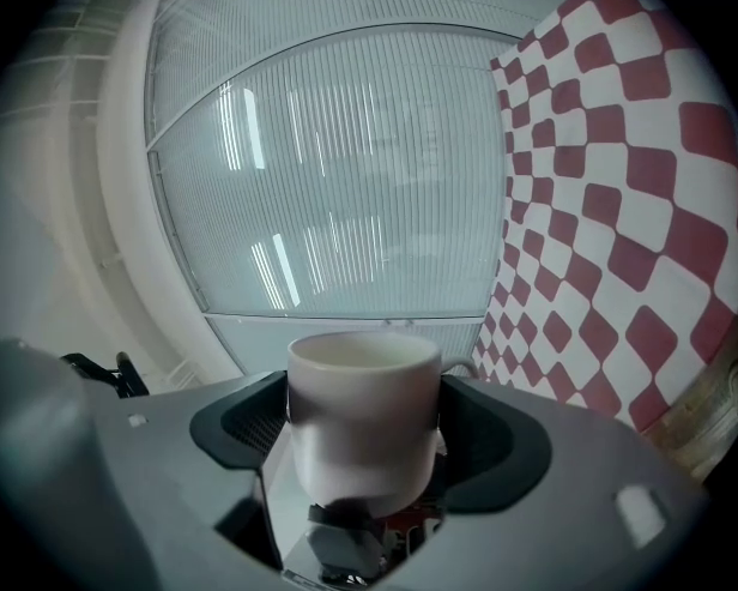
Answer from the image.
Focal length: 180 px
In the actual world, the point at (x=218, y=266) is how far from the point at (x=327, y=239)? Reply in plain English.
Answer:
I get 0.631 meters.
Is the point at (x=209, y=324) in front of the point at (x=218, y=266), as seen from the camera?
Answer:
no
Compute the norm of the vector from the point at (x=209, y=324) to the point at (x=431, y=312). Reply in plain English.
Answer:
1.366 meters
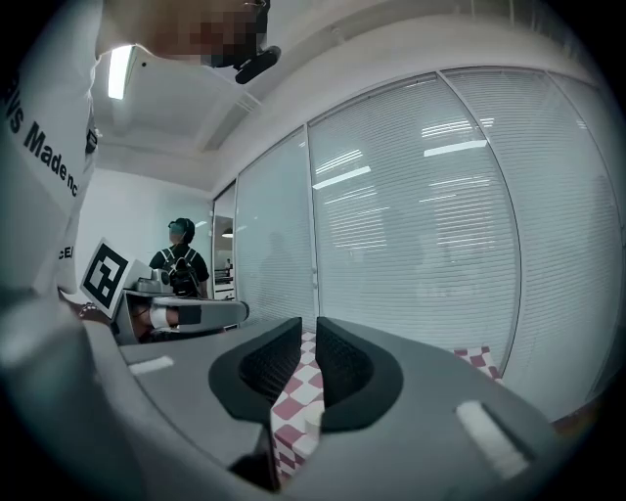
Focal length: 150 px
In the actual world, the point at (x=232, y=134) is how far from the point at (x=308, y=262)? Reply in plain English.
Answer:
I get 2.565 meters.
Is the point at (x=308, y=262) in front of the point at (x=232, y=134), as seen from the camera?
Answer:
yes
Compute the norm of the vector from the point at (x=291, y=163) to the point at (x=280, y=148). Reply in plain English.
Answer:
0.292 meters
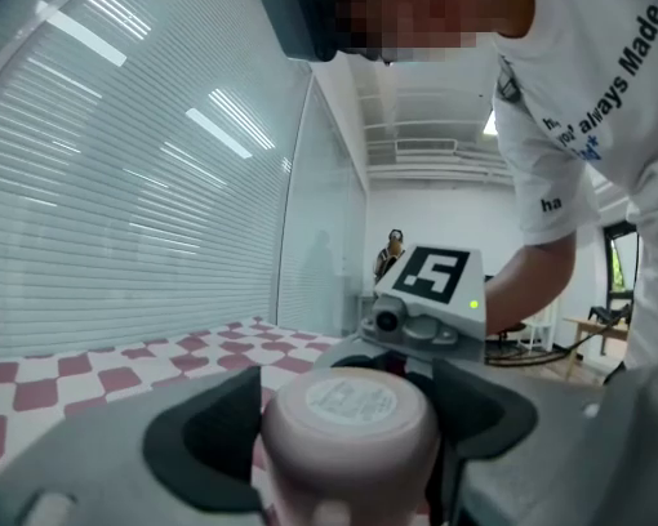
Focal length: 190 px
In the actual world, the point at (x=439, y=213) is how far from the point at (x=417, y=128)? Reply in plain English.
Answer:
I get 1.385 meters.
Is the point at (x=382, y=230) in front of the point at (x=218, y=217), as seen from the camera?
Answer:
no
Compute the norm of the vector from the point at (x=474, y=172) to the point at (x=337, y=271). Reply in plain English.
Answer:
2.700 meters
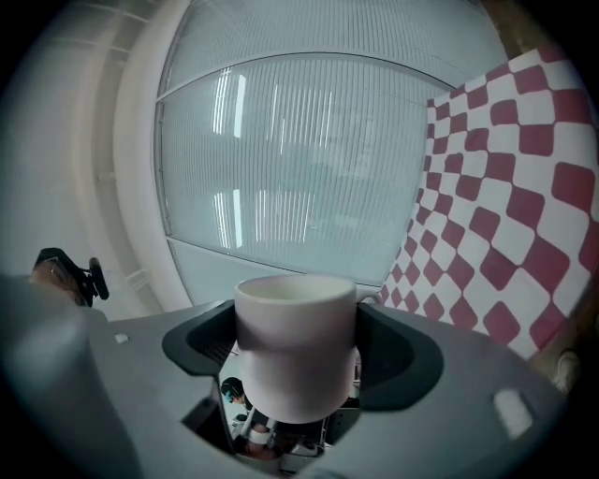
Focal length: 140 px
In the actual world, the point at (x=221, y=176) is how far from the point at (x=176, y=293)? Reply in plain English.
Answer:
I get 1.541 meters.
Is the point at (x=176, y=292) in front of the point at (x=354, y=244), as seen from the camera?
Answer:
no
Compute the norm of the vector from the point at (x=275, y=167) to the point at (x=387, y=209). Reply in plain English.
Answer:
0.516 meters
